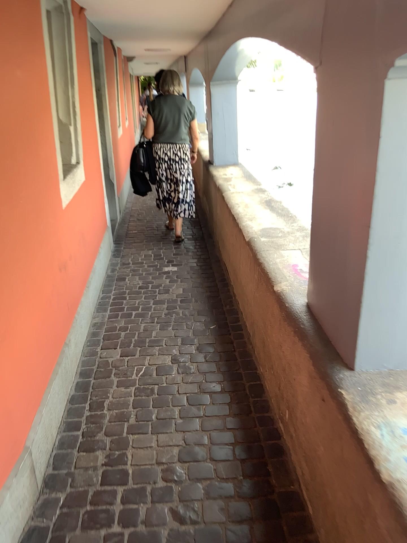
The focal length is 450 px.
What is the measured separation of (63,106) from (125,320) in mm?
1388

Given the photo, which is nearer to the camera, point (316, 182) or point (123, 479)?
point (316, 182)

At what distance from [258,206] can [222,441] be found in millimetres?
1861

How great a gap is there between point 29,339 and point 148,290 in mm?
1775

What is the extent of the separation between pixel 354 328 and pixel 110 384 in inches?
56.3

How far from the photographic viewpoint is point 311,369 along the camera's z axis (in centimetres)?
151

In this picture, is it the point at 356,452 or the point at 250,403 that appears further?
the point at 250,403

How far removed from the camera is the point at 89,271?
119 inches

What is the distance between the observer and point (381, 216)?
3.87 feet

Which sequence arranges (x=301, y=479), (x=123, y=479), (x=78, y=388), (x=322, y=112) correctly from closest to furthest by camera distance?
(x=322, y=112), (x=301, y=479), (x=123, y=479), (x=78, y=388)

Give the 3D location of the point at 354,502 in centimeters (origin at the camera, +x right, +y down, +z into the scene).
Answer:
(39, 61, 115)

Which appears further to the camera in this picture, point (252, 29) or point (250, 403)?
point (252, 29)

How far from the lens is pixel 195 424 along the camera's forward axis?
202 cm

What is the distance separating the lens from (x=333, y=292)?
1469 mm

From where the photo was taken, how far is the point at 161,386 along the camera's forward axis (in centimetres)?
230

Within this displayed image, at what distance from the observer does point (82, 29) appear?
3211mm

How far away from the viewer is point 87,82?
10.7 feet

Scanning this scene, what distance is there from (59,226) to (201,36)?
3131mm

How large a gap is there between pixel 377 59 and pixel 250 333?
181 centimetres

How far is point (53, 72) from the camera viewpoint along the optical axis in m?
2.38

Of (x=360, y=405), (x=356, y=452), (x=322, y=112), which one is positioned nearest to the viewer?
(x=356, y=452)

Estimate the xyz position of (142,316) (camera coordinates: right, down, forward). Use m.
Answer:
(-0.41, 0.34, 3.06)

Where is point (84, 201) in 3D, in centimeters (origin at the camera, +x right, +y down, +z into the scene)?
(-81, -44, 308)
